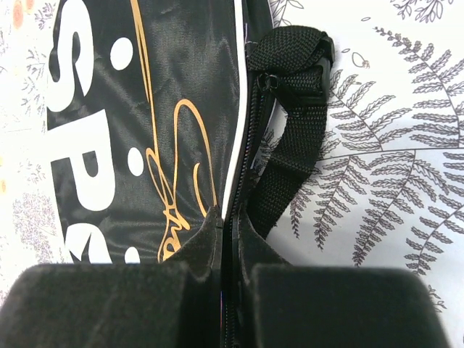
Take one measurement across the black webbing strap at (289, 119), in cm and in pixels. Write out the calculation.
True size ≈ 8.0 cm
Endpoints: (289, 203), (291, 26)
Apparent size = √((291 - 289)² + (203 - 26)²) = 177 px
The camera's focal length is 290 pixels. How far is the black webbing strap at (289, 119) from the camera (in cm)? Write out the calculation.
Depth = focal length · true size / apparent size = 290 · 8.0 / 177 = 13.1 cm
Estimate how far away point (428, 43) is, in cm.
10.3
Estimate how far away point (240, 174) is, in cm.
13.2
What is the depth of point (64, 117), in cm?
27.0
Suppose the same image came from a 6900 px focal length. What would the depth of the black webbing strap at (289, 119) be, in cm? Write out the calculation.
Depth = focal length · true size / apparent size = 6900 · 8.0 / 177 = 311.9 cm
